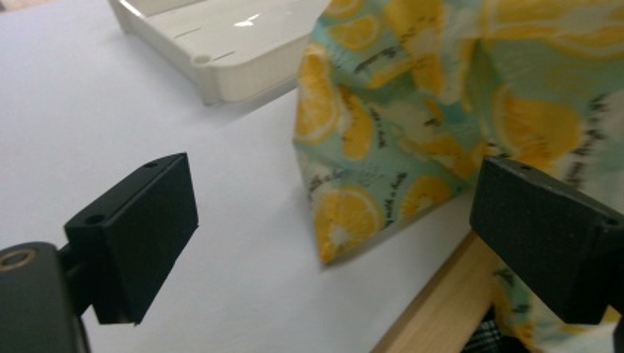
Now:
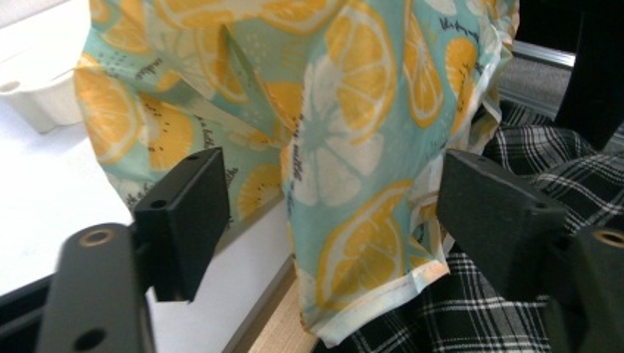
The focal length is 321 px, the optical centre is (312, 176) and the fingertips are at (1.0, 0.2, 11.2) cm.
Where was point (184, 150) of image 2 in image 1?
[365, 146]
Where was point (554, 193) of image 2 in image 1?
out of view
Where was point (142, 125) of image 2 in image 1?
[339, 115]
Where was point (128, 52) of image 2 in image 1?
[348, 47]
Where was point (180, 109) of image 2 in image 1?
[364, 107]
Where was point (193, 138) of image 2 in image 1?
[371, 136]
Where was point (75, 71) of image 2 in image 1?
[304, 56]
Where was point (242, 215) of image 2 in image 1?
[399, 218]
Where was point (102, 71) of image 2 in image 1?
[328, 60]
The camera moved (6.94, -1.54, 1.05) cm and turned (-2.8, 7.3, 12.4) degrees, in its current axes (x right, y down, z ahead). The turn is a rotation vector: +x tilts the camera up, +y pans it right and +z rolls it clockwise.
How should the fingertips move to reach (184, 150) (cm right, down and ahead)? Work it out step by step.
Same point in image 1: (365, 146)
Lens distortion: small
Corrected for the turn = (365, 146) rotated by (2.8, -7.3, -12.4) degrees = (315, 124)
Disparity in x = 315 − 184 = 131 px
Pixels from centre = 315 − 312 = 3 px
Depth = (focal length × move right − pixels from centre × move ahead) / disparity = (321 × 6.94 − 3 × 1.05) / 131 = (2227.74 − 3.15) / 131 = 2224.59 / 131 = 17.0 cm
Right of the camera = (x − centre x) × depth / focal length = (184 − 312) × 17.0 / 321 = -6.8 cm
Down from the camera = (y − centre y) × depth / focal length = (150 − 176) × 17.0 / 321 = -1.4 cm
From the fingertips = (right, down, depth) − fingertips = (-6.8, -1.4, 17.0) − (1.0, 0.2, 11.2) = (-7.8, -1.6, 5.8) cm
Would closing now pinch that exact spot? no
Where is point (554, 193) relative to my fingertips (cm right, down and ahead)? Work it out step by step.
Same point in image 1: out of view, so can't triangulate
Depth ≈ 25.3 cm
Right of the camera ≈ 19.3 cm
Down from the camera ≈ 1.4 cm
From the fingertips = (right, down, depth) − fingertips = (19.3, 1.4, 25.3) − (1.0, 0.2, 11.2) = (18.3, 1.2, 14.1) cm
Would closing now pinch that exact spot? no
